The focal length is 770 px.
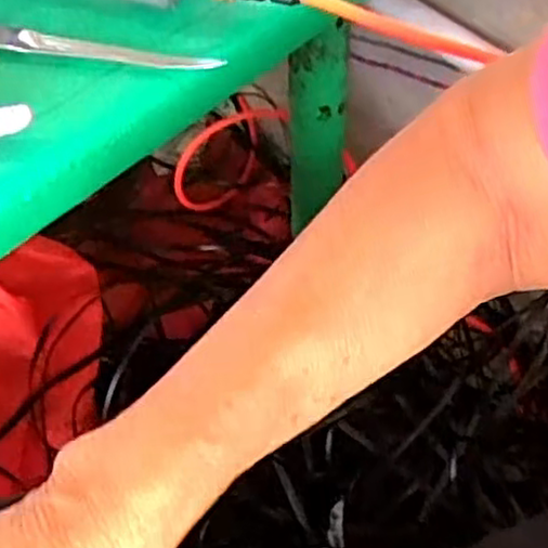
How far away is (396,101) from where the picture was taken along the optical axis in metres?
0.86

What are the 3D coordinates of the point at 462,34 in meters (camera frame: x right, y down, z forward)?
(0.170, -0.215, 0.699)

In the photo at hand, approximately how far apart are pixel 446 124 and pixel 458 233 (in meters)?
0.04

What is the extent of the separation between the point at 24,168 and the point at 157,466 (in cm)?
23.7

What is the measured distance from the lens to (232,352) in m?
0.28

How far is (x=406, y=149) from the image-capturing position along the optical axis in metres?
0.31

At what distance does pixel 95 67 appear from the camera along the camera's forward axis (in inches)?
18.73

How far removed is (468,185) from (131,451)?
6.23 inches

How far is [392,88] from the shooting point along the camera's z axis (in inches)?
33.18

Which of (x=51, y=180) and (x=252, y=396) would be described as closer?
(x=252, y=396)

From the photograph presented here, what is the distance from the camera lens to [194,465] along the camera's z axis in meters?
0.26

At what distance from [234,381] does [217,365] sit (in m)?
0.01

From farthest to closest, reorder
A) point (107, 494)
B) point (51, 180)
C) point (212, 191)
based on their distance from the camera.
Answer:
point (212, 191) > point (51, 180) > point (107, 494)

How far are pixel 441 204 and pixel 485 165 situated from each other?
0.02m

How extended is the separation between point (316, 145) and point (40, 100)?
38.9 centimetres

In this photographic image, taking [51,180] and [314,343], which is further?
[51,180]

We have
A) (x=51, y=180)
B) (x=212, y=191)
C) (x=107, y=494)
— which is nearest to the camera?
(x=107, y=494)

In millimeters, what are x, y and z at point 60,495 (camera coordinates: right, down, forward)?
(-72, 75, 259)

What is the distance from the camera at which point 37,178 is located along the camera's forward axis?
0.43 meters

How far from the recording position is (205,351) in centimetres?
28.7

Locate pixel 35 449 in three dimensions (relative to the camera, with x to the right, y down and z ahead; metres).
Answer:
(-0.222, 0.165, 0.722)

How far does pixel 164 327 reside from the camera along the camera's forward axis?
2.788 feet

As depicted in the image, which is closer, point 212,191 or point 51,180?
point 51,180
